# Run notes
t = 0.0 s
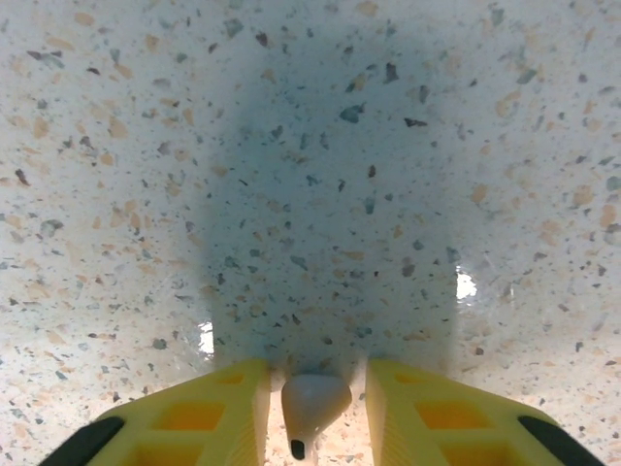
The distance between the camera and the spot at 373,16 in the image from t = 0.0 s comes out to 6.6 cm.
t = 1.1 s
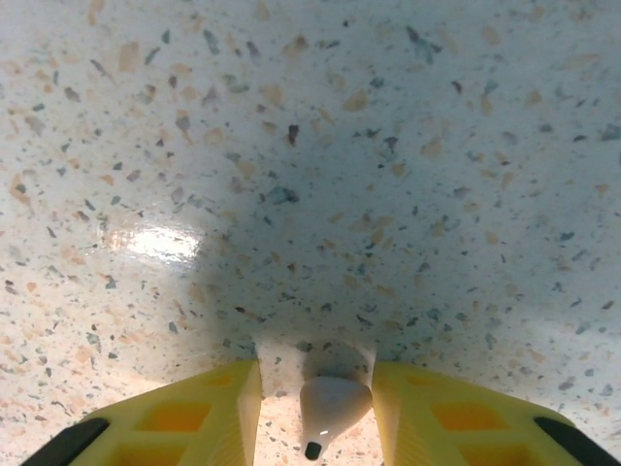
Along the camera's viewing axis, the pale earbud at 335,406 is 8.7 cm out.
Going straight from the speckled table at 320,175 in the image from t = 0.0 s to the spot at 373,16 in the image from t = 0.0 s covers 3.0 cm.
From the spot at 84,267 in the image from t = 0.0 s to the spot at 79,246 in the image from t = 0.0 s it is 0.5 cm.
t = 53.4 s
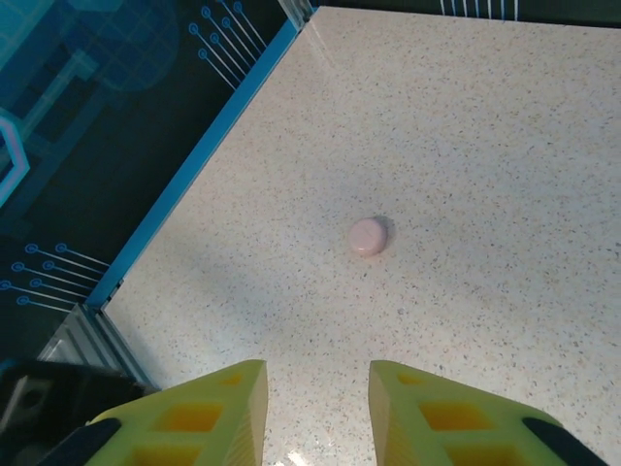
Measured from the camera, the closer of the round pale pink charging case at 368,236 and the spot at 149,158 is the round pale pink charging case at 368,236.
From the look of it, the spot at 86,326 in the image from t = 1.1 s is 8.9 cm from the camera.
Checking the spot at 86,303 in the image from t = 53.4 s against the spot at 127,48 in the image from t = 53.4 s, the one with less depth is the spot at 127,48 in the image from t = 53.4 s.
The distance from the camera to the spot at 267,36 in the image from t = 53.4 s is 77.0 cm.
